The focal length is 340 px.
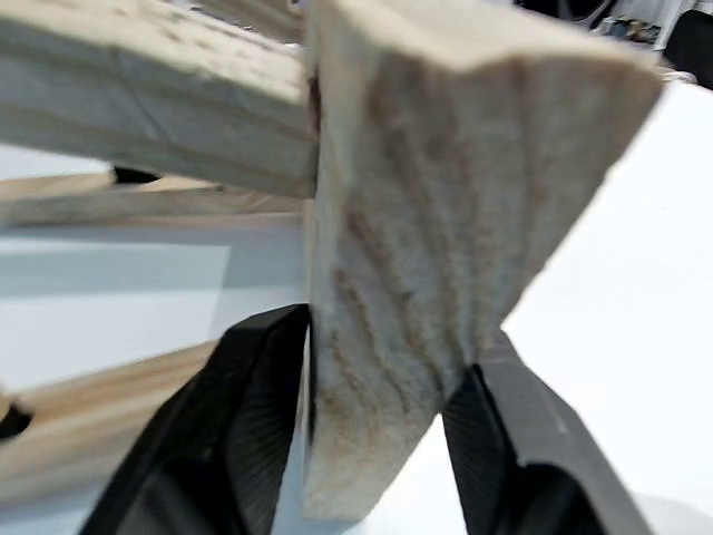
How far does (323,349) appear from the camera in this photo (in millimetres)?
62

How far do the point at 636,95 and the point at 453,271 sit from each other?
0.029 m

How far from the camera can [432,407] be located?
0.229 ft

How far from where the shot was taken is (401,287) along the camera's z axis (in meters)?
0.053

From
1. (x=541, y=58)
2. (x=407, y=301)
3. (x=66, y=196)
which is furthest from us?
(x=66, y=196)

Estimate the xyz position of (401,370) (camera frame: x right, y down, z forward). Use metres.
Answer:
(0.007, 0.015, 0.063)

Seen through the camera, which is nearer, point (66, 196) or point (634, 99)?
point (634, 99)

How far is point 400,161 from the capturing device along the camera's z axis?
4.1cm

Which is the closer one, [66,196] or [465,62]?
[465,62]

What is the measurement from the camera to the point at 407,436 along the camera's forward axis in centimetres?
7.7

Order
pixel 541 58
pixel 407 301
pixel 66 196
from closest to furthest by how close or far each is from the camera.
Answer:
pixel 541 58 < pixel 407 301 < pixel 66 196

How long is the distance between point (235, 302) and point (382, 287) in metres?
0.152

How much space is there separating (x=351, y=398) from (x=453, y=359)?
0.022 meters

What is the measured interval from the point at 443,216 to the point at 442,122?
1.2 centimetres

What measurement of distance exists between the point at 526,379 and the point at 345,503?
0.237ft

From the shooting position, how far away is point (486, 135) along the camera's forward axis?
3.9 centimetres

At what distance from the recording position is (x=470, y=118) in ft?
0.124

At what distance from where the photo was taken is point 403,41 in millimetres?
36

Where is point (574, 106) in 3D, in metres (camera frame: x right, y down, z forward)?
(0.023, -0.020, 0.037)

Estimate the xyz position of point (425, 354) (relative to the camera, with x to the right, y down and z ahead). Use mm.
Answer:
(11, 12, 61)

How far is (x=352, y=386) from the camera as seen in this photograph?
0.065m

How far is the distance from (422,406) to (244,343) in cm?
3.9

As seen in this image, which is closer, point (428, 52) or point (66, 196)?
point (428, 52)
